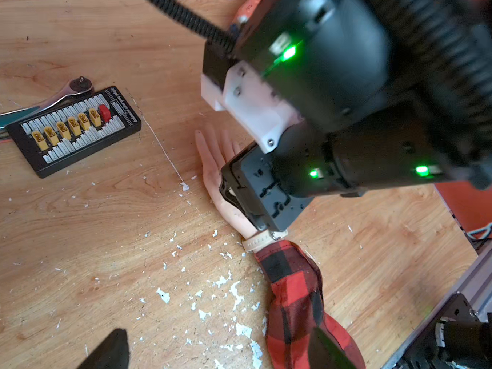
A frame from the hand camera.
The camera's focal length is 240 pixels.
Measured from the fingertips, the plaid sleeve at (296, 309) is 23.1 cm away.
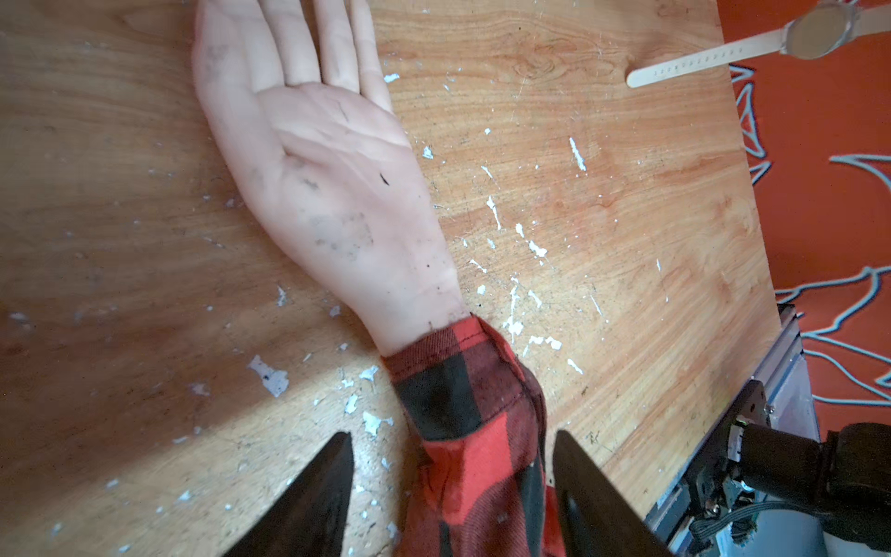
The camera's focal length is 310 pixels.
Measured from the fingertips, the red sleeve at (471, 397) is 3.3 cm away.
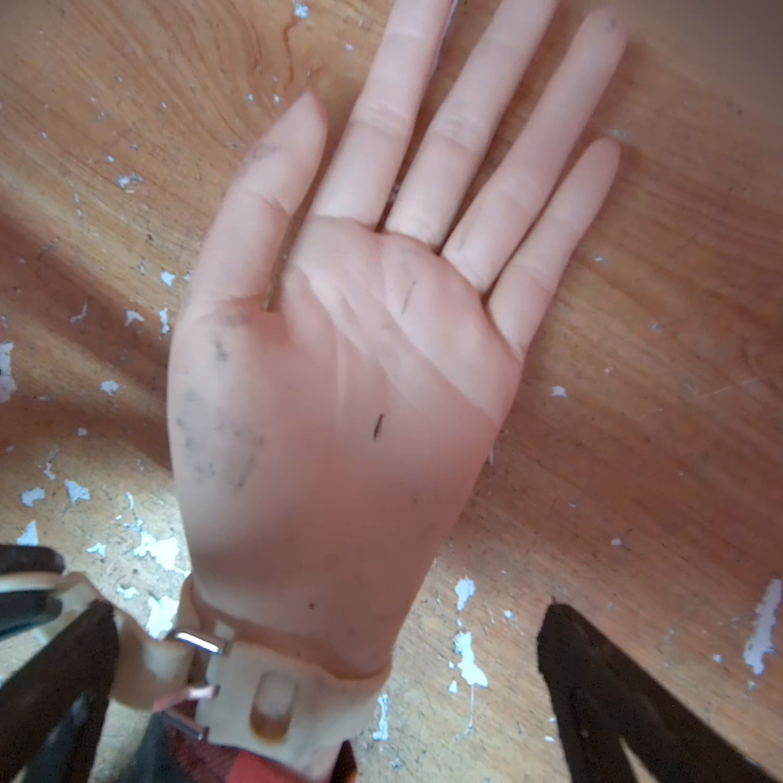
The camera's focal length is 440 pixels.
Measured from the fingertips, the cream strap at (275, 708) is 2.4 cm away.
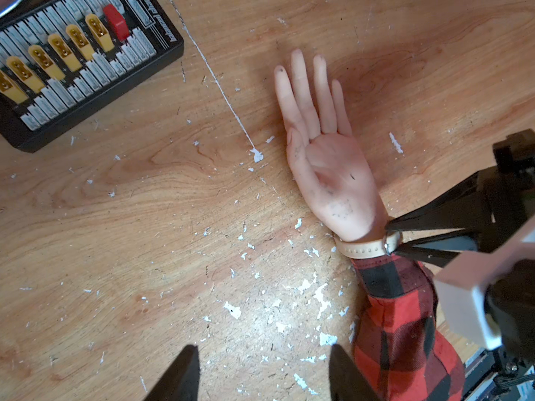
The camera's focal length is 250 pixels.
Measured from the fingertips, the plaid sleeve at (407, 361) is 20.9 cm away.
